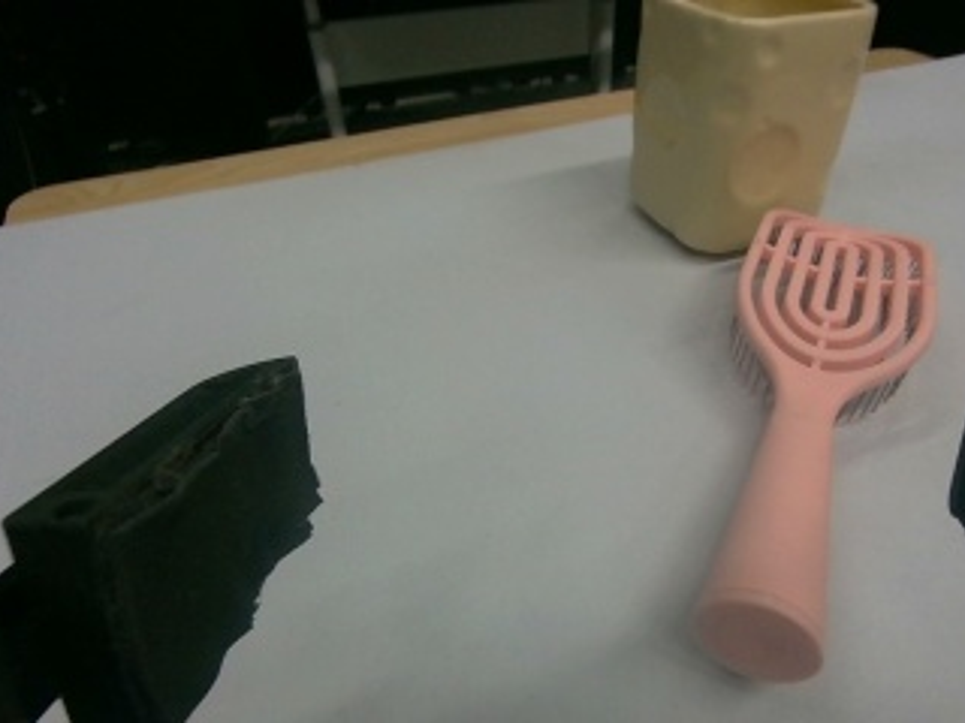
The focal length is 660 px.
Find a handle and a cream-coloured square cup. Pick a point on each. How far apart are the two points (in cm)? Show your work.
Handle: pixel (764, 604), depth ~ 15.1 cm
Cream-coloured square cup: pixel (749, 64), depth ~ 26.2 cm
Offset across the image ~ 17.8 cm
Depth offset = 26.2 - 15.1 = 11.1 cm
Total distance = sqrt(offset across the image**2 + depth offset**2) = sqrt(17.8**2 + 11.1**2) = 21.0 cm
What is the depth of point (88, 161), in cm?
145.7
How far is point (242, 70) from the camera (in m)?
1.483
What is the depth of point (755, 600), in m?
0.152
